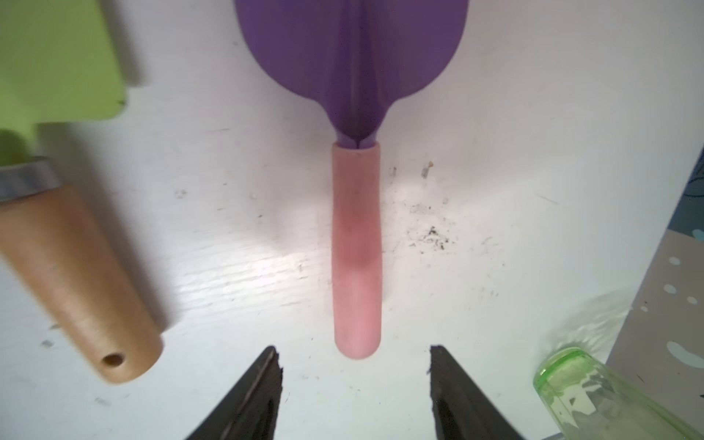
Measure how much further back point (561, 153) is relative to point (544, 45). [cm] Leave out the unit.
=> 2.5
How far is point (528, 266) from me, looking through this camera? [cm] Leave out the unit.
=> 16.7
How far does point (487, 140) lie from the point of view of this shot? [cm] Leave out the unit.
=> 12.5
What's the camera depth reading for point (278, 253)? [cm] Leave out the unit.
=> 12.2
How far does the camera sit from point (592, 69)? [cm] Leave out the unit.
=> 12.3
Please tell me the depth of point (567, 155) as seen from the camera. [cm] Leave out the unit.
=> 13.9
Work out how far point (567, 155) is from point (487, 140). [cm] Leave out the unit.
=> 5.6
